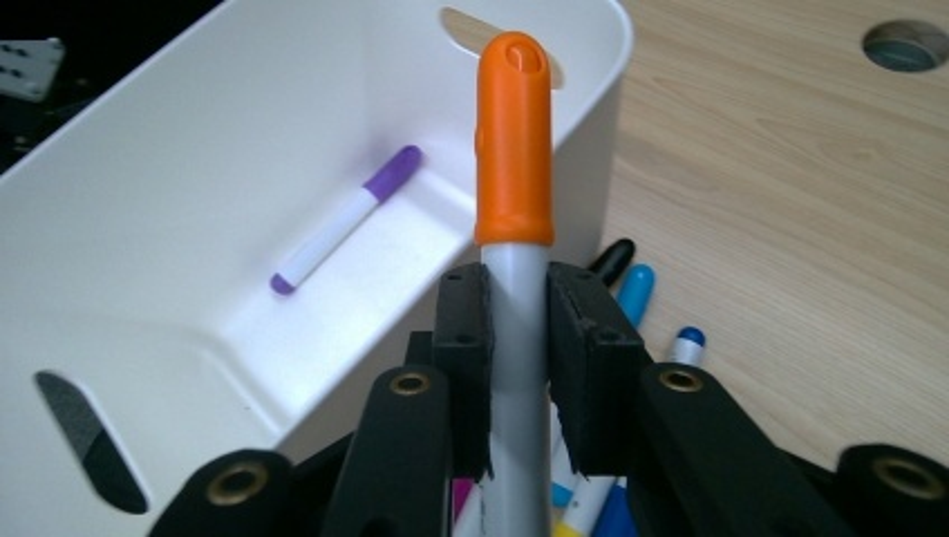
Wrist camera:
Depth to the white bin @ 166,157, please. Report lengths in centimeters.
That's 24.0 cm.
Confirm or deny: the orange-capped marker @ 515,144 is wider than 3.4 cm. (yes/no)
No.
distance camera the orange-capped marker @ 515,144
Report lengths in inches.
Estimated at 3.7 in.
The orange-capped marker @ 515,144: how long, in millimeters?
Approximately 42 mm.
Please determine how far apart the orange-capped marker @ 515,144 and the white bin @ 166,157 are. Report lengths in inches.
Close to 8.6 in.
